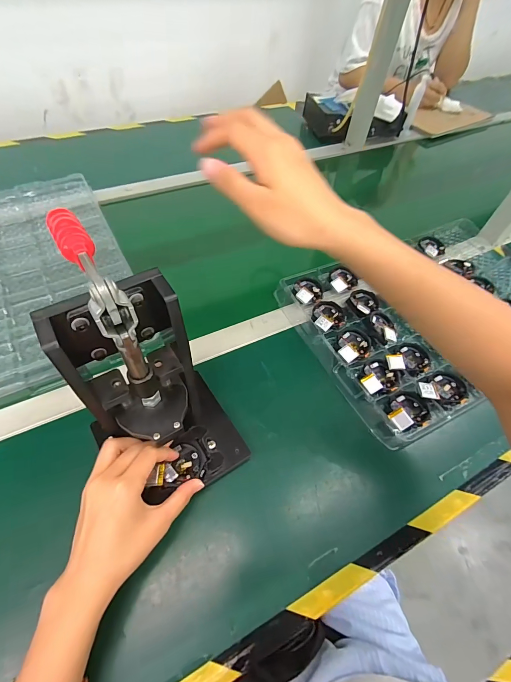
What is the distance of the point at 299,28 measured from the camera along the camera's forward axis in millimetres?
1622

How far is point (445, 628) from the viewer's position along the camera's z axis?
34.26 inches

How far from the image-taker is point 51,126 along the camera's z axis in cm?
152.4

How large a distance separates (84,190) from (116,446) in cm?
54.7

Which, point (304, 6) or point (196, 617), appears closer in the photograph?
point (196, 617)

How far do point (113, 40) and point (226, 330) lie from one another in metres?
1.773

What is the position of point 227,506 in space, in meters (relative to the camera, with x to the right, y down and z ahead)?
(-0.030, 0.177, 0.335)

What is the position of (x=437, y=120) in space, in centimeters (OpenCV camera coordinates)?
(58.4, -71.0, 105.9)

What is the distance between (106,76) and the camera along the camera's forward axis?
1.512m

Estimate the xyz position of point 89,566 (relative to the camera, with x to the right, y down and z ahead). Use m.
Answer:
(-0.126, 0.171, 0.235)

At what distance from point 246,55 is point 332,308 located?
1.811 meters

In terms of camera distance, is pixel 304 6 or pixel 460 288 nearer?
pixel 460 288

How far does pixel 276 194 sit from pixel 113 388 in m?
0.209

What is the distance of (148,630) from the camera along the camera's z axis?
27.5 cm

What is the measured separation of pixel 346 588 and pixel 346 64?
1.470 meters

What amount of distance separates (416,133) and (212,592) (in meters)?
1.175

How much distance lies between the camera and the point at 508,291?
56.0cm

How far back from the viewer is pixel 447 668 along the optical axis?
0.839 m

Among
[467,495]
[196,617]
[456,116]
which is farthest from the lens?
[456,116]

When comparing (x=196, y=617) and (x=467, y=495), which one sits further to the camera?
(x=467, y=495)

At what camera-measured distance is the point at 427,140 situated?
3.156 ft

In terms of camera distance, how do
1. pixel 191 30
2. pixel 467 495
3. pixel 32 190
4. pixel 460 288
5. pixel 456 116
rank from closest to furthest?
1. pixel 460 288
2. pixel 467 495
3. pixel 32 190
4. pixel 456 116
5. pixel 191 30

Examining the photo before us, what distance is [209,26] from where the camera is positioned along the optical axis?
5.063 ft
